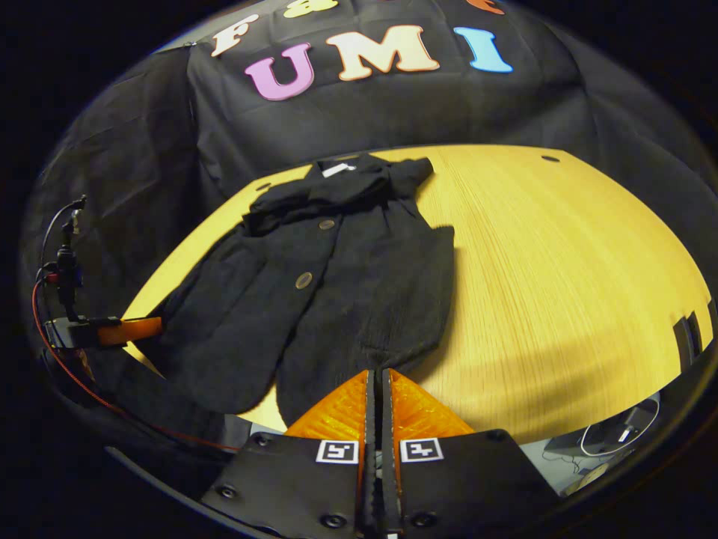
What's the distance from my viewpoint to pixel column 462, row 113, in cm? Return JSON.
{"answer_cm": 68}
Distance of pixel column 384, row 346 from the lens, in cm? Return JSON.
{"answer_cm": 17}
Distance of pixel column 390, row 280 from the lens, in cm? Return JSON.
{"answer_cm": 22}
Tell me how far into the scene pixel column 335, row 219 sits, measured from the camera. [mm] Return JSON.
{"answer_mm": 347}
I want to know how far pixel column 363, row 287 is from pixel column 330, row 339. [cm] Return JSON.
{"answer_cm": 7}
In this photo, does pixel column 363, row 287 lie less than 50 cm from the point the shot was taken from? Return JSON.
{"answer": true}
